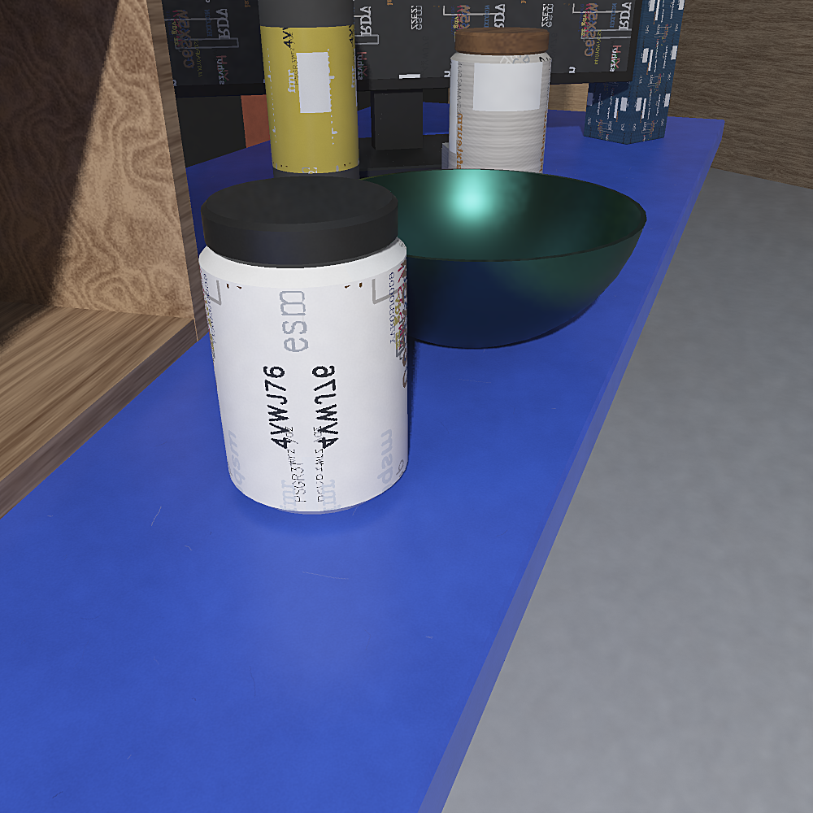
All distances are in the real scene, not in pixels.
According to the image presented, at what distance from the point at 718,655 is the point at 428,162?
3.046ft

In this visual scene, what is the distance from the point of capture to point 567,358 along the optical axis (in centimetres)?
42.9

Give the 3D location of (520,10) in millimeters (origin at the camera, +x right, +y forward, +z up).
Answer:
(123, 830, 424)

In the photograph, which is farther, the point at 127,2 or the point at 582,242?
the point at 582,242

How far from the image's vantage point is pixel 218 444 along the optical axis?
1.162 ft

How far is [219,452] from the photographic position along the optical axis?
34.8 cm

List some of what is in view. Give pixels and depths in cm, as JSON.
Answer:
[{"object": "bowl", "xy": [506, 231], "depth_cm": 52.6}]

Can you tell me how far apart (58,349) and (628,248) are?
11.96 inches

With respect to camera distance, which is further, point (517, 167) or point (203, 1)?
point (203, 1)

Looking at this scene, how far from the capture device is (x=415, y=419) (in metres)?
0.373

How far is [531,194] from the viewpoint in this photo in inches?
20.44

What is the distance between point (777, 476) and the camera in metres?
1.694

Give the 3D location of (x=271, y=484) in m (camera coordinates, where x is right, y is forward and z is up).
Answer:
(-0.052, 0.297, -0.030)

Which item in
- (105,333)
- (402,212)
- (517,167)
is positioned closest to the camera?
(105,333)

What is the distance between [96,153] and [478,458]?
0.851 ft

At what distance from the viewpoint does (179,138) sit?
0.408 m

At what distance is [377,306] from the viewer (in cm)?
27.1

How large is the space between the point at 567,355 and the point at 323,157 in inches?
12.57
